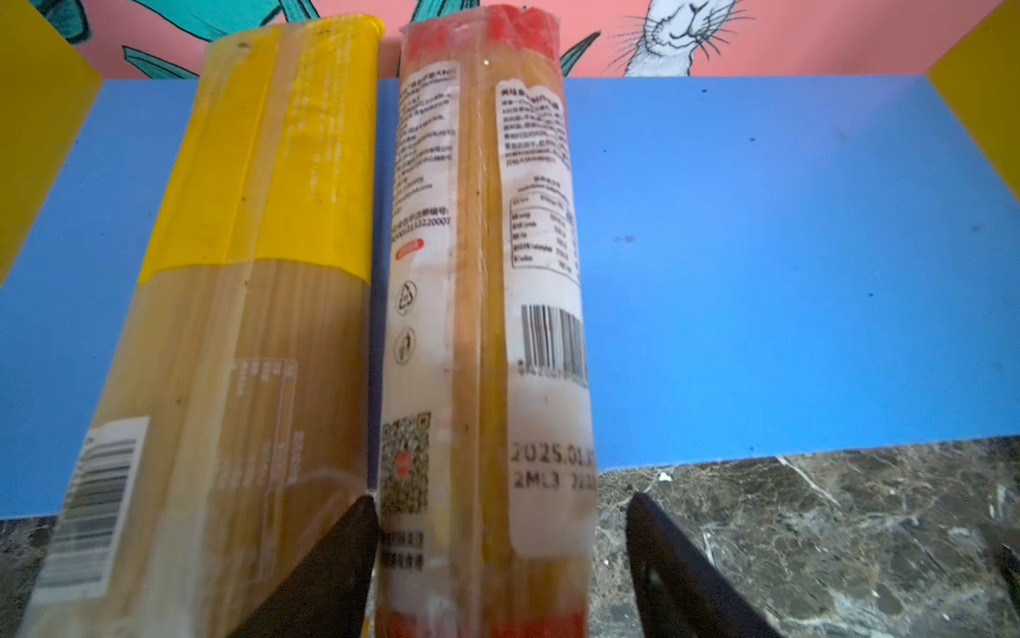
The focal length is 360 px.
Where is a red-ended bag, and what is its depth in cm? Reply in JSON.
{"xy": [484, 330], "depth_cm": 10.4}
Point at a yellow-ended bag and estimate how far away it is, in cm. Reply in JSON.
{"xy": [258, 277], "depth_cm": 11.9}
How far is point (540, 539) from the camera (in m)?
0.08
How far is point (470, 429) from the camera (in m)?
0.09
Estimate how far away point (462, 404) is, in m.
0.10
